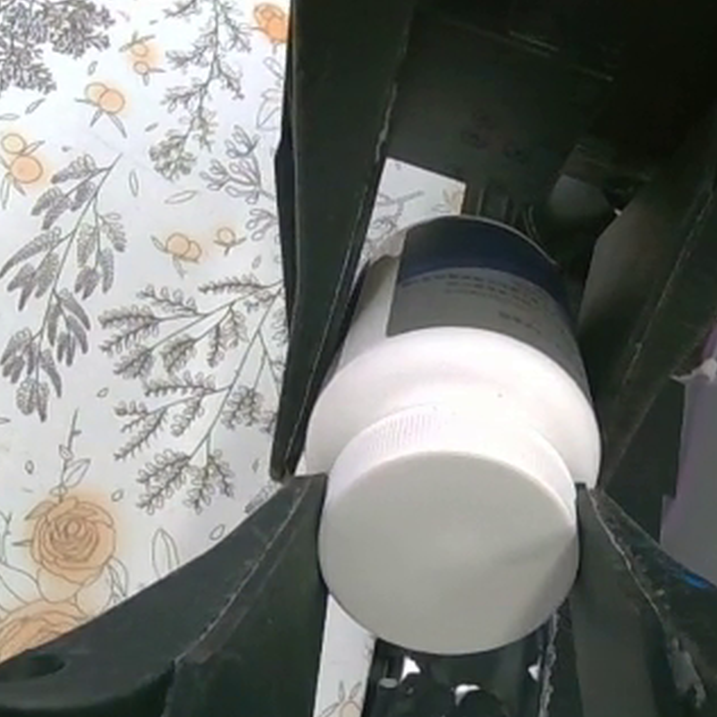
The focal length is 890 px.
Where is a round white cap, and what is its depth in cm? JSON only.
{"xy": [448, 523], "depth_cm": 12.7}
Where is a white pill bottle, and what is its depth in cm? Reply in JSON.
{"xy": [454, 427], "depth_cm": 12.6}
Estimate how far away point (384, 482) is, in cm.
12.5
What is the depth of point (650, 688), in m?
0.087
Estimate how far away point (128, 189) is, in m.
0.345
